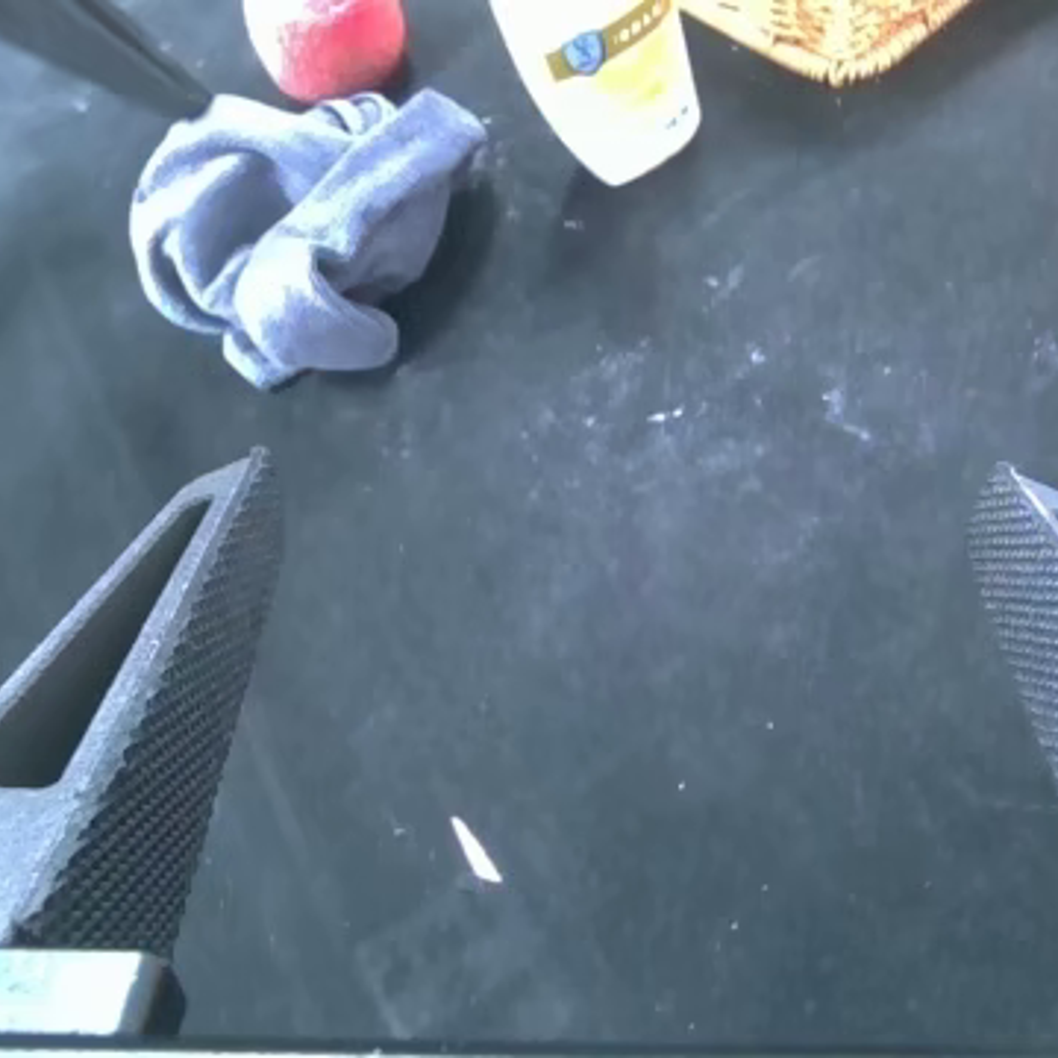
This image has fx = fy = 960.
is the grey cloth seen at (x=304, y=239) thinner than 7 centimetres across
no
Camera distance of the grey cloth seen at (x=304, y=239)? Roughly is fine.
I'd estimate 33 centimetres.
